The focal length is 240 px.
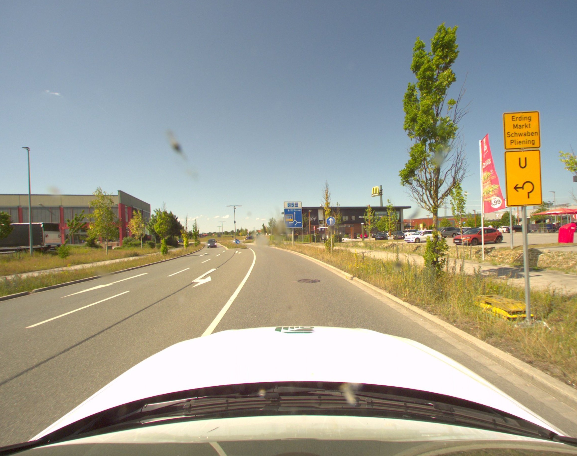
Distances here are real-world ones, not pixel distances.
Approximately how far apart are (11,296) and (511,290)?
13.9 meters

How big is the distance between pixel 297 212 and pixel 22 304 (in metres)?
27.9

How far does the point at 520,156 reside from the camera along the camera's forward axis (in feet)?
12.8

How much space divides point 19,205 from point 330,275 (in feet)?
229

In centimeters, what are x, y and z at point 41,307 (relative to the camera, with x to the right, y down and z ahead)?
(-626, 199, 612)

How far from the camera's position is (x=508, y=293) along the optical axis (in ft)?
15.8

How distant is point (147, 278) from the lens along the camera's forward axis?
1027cm

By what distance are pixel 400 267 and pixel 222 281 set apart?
622 cm

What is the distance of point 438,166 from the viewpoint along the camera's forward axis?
6199 millimetres

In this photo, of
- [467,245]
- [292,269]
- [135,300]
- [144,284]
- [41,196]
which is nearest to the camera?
[135,300]

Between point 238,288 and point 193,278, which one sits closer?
point 238,288

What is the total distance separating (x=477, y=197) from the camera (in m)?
4.15

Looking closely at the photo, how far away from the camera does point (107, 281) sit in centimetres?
1035

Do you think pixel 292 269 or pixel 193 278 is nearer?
pixel 193 278

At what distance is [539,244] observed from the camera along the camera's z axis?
58.6 ft

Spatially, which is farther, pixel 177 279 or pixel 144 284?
pixel 177 279

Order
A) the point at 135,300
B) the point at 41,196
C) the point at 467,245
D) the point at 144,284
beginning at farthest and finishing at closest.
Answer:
the point at 41,196 → the point at 467,245 → the point at 144,284 → the point at 135,300

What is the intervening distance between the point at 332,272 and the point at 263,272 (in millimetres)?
2990

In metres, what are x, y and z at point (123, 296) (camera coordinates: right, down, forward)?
(-4.68, 1.92, 6.80)

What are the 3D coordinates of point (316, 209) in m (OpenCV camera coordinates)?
(8.48, -5.41, 72.04)

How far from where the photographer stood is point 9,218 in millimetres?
21062

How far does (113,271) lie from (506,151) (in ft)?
53.2

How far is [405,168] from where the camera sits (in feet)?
20.0
